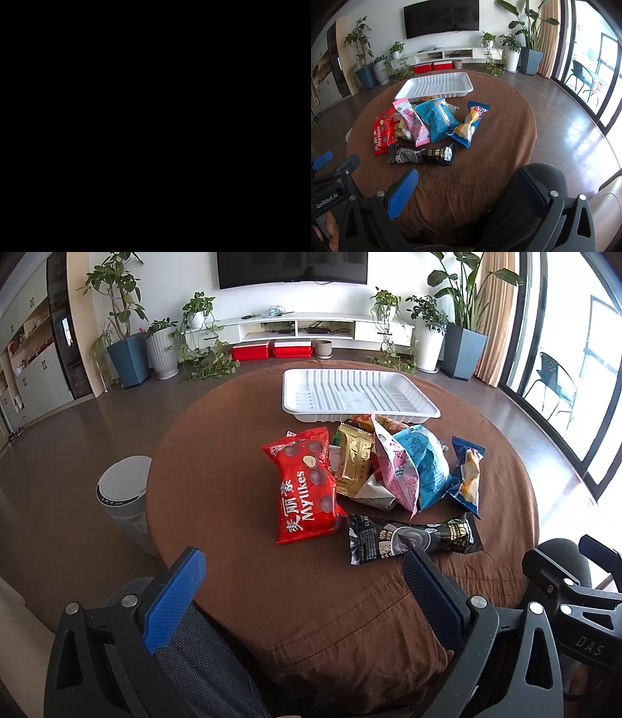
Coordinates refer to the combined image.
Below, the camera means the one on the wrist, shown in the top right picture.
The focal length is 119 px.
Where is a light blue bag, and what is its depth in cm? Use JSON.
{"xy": [438, 118], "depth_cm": 24.7}
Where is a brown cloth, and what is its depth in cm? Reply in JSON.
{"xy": [505, 120], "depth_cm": 30.4}
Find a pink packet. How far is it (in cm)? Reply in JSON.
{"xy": [413, 120], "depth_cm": 23.1}
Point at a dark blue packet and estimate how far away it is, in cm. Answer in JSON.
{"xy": [470, 124], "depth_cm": 25.3}
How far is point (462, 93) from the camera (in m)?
0.367
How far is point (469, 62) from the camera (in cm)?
196.2
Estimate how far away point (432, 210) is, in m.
0.164
